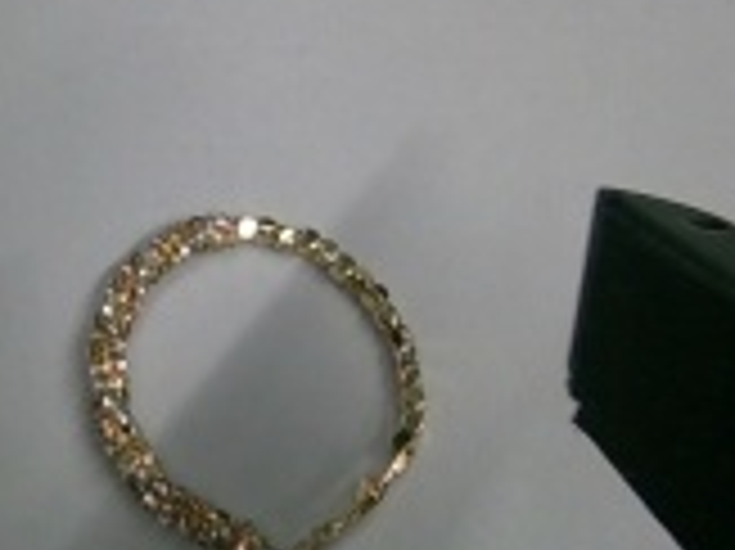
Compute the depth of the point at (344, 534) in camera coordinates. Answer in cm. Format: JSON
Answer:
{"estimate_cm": 12.9}
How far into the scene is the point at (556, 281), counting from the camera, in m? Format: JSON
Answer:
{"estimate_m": 0.156}
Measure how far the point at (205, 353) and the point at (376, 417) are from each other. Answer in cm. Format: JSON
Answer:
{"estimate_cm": 2.5}
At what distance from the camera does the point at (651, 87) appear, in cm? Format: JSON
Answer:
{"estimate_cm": 17.7}
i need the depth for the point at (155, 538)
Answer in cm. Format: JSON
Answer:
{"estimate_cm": 11.9}
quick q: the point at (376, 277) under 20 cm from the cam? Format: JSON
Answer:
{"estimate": true}
